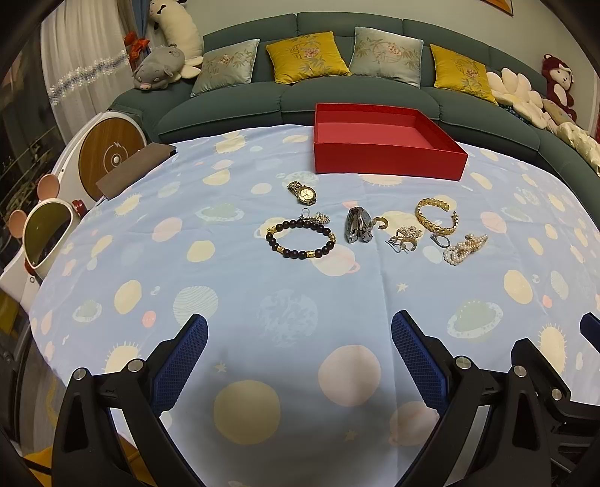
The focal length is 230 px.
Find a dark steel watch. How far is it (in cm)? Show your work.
Pixel: (358, 224)
Endpoints: (359, 206), (359, 241)
Size in pixels = 241 - 206 = 35 px
Real size: about 3.8 cm
Distance from the camera = focal length * real size / size in pixels = 230 * 3.8 / 35 = 25.0 cm
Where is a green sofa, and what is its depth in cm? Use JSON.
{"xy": [337, 94], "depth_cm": 81.4}
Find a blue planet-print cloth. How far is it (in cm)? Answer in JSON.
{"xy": [284, 318], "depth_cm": 18.8}
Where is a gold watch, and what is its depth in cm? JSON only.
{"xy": [302, 191], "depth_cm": 28.3}
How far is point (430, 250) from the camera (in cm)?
21.9
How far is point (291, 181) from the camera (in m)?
0.322
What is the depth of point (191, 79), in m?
1.093
